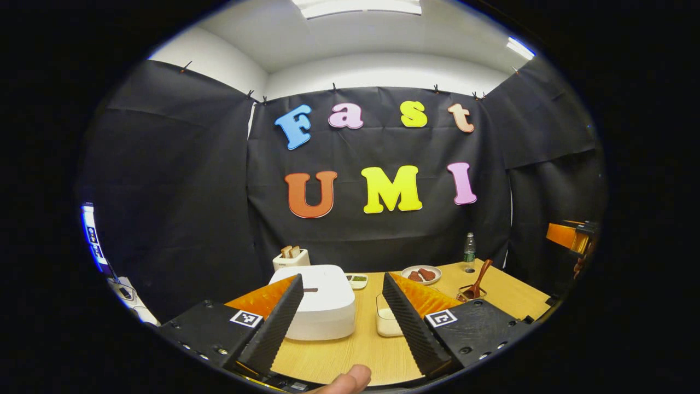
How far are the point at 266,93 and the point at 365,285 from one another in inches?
69.83

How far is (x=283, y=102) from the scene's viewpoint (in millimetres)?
1045

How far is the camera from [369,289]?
64.2cm

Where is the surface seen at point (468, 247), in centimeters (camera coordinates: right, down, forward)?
(55.0, 24.0, 63.5)

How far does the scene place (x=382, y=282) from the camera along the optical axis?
2.327 feet

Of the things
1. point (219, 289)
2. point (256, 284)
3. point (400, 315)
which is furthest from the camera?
point (256, 284)

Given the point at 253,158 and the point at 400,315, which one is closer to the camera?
the point at 400,315

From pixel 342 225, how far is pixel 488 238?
89.4cm

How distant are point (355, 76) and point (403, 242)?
1429mm

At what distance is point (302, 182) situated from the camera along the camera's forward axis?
98.6 cm

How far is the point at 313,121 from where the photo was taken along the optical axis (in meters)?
1.011

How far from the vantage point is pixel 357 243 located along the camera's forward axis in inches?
36.35

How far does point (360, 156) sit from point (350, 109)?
390 millimetres

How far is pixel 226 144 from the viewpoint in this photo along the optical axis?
803 mm

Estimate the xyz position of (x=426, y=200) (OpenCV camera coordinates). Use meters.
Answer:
(0.439, -0.005, 0.914)

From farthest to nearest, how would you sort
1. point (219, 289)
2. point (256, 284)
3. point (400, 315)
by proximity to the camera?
1. point (256, 284)
2. point (219, 289)
3. point (400, 315)

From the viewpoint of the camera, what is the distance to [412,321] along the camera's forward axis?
0.226 ft

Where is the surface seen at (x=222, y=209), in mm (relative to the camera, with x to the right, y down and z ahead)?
(-695, 53, 781)

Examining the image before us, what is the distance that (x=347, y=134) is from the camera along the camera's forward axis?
3.231ft

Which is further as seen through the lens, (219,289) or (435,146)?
(435,146)

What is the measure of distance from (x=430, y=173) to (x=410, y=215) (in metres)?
0.300

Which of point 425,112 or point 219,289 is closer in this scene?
point 219,289

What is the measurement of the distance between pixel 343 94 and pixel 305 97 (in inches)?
10.91
